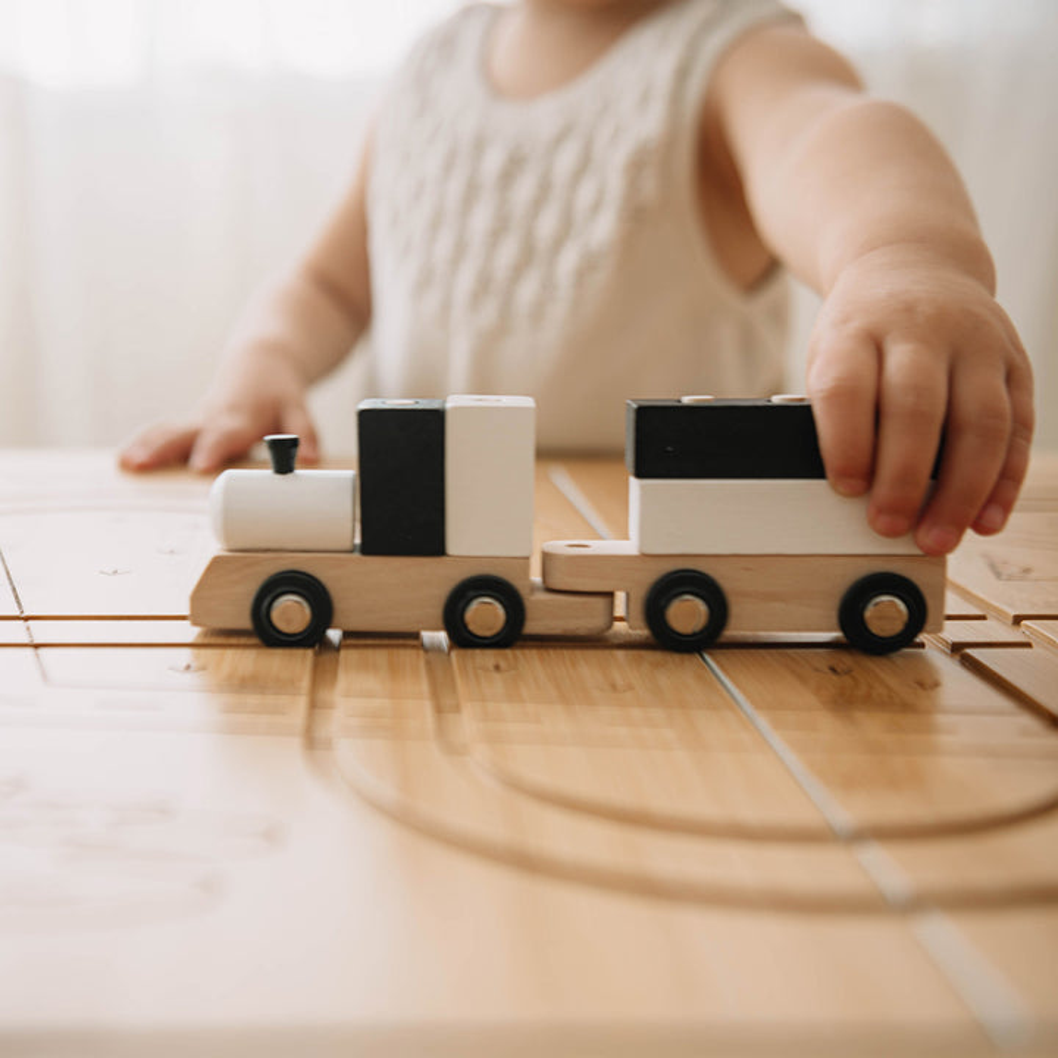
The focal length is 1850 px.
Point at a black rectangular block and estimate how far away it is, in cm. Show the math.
Pixel: (722, 440)
Edge pixels: (626, 437), (817, 443)
Size in the image = sqrt((817 - 626)**2 + (443 - 437)**2) = 191 px
Actual size ~ 4.9 cm
Distance = focal length * actual size / size in the image = 1850 * 4.9 / 191 = 47.5 cm
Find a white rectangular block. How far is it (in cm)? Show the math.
Pixel: (753, 519)
Edge pixels: (629, 510), (911, 537)
Size in the image = sqrt((911 - 629)**2 + (537 - 510)**2) = 283 px
Actual size ~ 7.3 cm
Distance = focal length * actual size / size in the image = 1850 * 7.3 / 283 = 47.7 cm
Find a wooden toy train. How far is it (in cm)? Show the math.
Pixel: (479, 509)
Edge pixels: (215, 526), (944, 562)
Size in the image = sqrt((944 - 215)**2 + (562 - 526)**2) = 730 px
Actual size ~ 18.8 cm
Distance = focal length * actual size / size in the image = 1850 * 18.8 / 730 = 47.6 cm
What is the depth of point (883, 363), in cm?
47.2
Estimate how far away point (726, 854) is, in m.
0.359
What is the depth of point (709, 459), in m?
0.475
